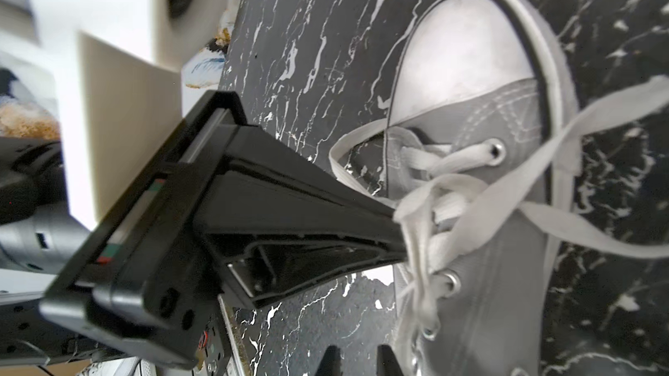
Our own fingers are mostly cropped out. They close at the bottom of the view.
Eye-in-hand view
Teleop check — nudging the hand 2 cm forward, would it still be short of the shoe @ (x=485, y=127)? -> yes
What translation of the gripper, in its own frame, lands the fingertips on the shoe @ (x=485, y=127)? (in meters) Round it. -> 0.04 m to the right; 0.06 m up; 0.05 m forward
